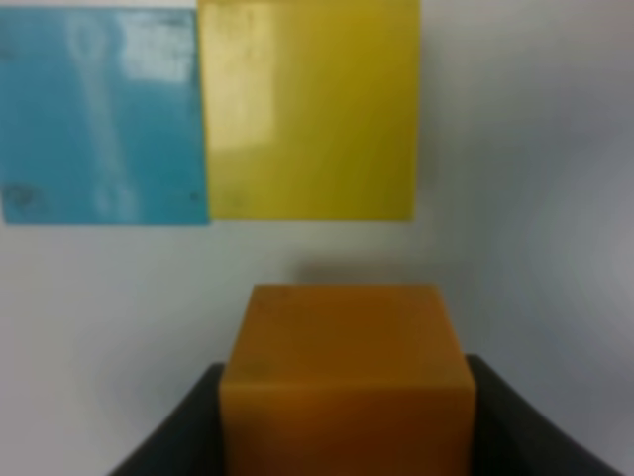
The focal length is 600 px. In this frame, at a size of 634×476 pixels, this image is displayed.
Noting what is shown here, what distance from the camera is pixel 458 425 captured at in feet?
0.353

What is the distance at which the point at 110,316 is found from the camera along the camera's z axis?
162mm

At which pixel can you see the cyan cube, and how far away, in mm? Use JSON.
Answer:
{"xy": [99, 115], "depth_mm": 119}

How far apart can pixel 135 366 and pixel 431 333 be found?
3.45 inches

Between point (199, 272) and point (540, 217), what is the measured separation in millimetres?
91

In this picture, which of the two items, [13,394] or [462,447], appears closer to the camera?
[462,447]

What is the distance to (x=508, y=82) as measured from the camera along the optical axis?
0.489 ft

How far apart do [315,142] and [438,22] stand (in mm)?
48

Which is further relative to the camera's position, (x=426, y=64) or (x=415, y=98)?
(x=426, y=64)

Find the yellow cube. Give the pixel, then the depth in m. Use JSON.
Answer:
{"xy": [309, 109], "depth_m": 0.121}

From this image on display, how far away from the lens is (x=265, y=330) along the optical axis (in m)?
0.122

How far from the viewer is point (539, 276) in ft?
0.536

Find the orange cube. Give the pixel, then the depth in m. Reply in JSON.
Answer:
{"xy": [346, 376], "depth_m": 0.107}

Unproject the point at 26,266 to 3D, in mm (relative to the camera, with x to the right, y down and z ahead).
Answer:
(-76, 7, 158)

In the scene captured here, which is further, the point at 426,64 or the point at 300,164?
the point at 426,64

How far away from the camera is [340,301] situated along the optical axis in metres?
0.131

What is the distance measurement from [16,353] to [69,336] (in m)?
0.015

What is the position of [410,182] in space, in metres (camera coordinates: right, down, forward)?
(0.019, -0.012, 0.127)

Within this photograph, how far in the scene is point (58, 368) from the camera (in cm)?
16.6

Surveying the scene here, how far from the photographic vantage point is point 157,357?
0.166 meters
